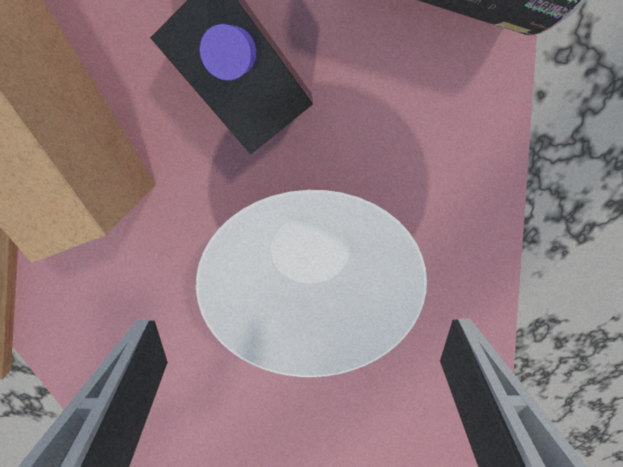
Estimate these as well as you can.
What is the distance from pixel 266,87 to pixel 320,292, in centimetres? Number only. 16.7
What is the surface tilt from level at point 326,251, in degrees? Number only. 0
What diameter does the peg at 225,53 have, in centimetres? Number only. 2.3
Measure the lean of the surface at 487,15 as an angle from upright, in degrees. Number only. 13
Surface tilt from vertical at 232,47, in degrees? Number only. 90
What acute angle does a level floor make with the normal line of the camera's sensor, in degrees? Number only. 62
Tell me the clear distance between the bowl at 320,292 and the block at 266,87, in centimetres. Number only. 2.7
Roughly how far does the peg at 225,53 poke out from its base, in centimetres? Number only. 2.3
